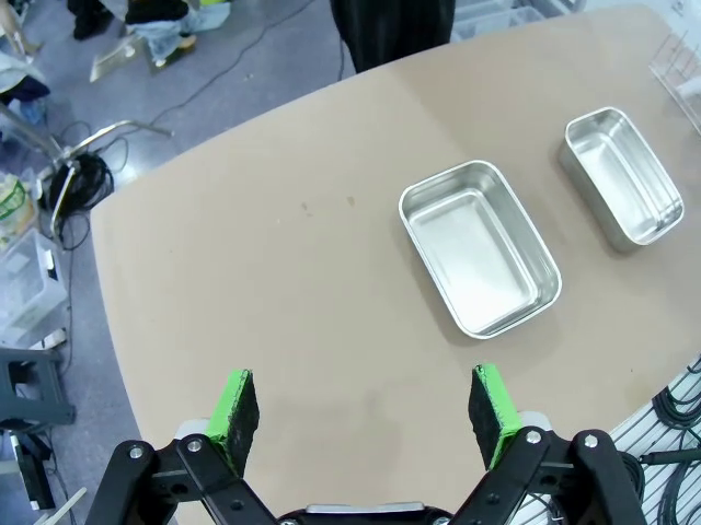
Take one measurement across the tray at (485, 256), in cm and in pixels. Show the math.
Actual size ~ 18.9 cm
Opposite edges: (441, 173), (520, 322)
Apparent size = sqrt((520 - 441)**2 + (322 - 173)**2) = 169 px
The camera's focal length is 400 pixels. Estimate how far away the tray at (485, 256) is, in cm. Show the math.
Distance from the camera = focal length * actual size / apparent size = 400 * 18.9 / 169 = 44.7 cm
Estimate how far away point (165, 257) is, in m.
0.498
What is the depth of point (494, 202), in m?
0.458
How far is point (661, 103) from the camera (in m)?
0.487
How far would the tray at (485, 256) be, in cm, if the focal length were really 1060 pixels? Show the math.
Distance from the camera = focal length * actual size / apparent size = 1060 * 18.9 / 169 = 118.5 cm
